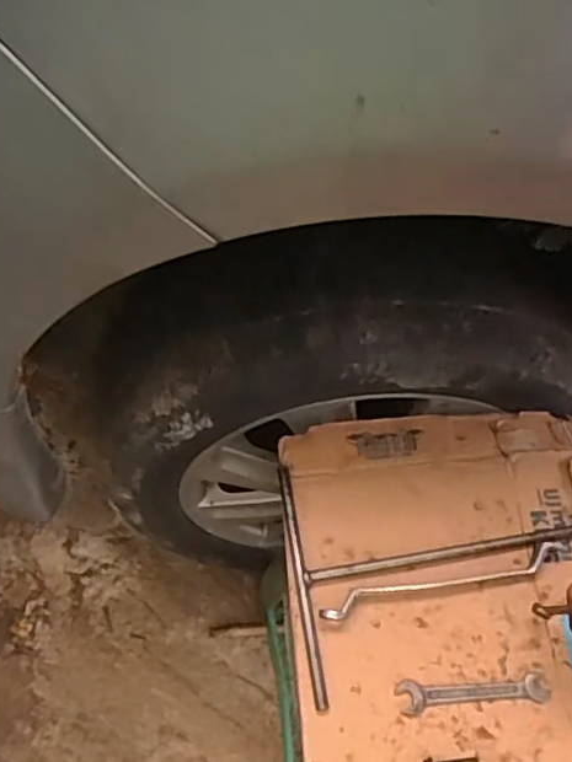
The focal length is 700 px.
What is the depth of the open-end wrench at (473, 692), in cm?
54.4
